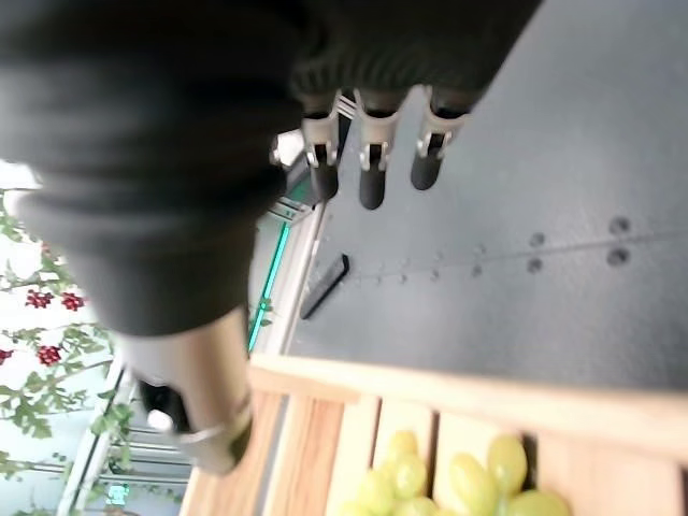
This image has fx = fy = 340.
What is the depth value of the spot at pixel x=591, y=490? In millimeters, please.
135 mm
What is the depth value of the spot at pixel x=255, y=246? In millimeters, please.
66 mm
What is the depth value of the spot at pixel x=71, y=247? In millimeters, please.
53 mm
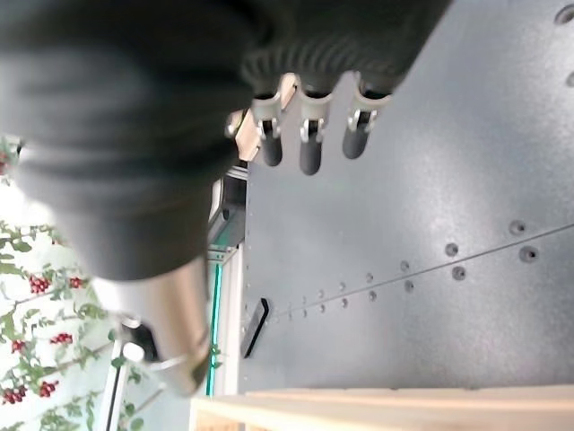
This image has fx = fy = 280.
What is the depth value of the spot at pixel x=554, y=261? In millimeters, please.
153 mm
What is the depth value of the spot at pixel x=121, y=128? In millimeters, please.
48 mm
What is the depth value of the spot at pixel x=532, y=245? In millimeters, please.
163 mm
